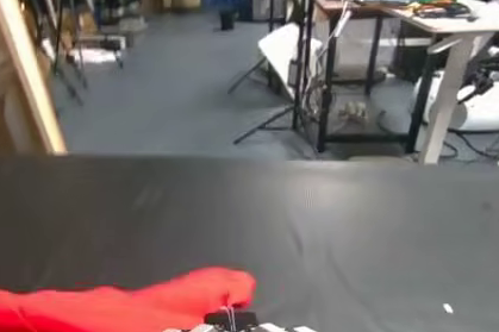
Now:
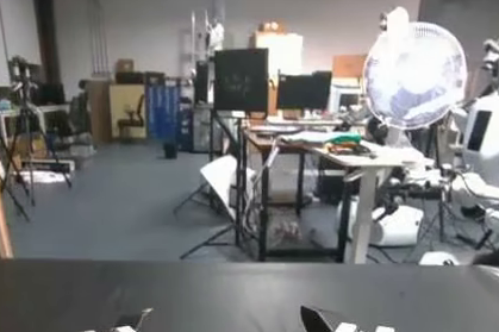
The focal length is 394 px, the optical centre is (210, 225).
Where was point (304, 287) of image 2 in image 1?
[359, 192]
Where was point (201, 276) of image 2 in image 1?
[240, 176]
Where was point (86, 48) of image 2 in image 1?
out of view
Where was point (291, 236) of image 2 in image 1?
[356, 119]
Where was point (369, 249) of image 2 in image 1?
[448, 135]
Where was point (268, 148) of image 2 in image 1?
[338, 12]
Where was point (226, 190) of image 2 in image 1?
[286, 67]
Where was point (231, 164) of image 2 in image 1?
[293, 35]
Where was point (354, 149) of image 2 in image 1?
[448, 9]
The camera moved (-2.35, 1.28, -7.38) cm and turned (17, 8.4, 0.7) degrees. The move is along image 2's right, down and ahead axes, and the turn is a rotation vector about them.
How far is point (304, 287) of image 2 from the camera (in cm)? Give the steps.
In image 1: (359, 192)
Lens distortion: small
With the camera's turn undone = (359, 192) rotated by (-17, -8.4, -0.7) degrees = (298, 308)
Disparity in y = 308 - 287 = 21 px
Pixels from centre = 308 - 225 = 83 px
Depth = (focal length * move down - pixels from centre * move ahead) / disparity = (394 * 1.28 - 83 * (-7.38)) / 21 = (504.32 - (-612.54)) / 21 = 1116.86 / 21 = 53.2 cm
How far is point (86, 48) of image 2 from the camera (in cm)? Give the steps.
In image 1: out of view, so can't triangulate
Depth ~ 691.8 cm
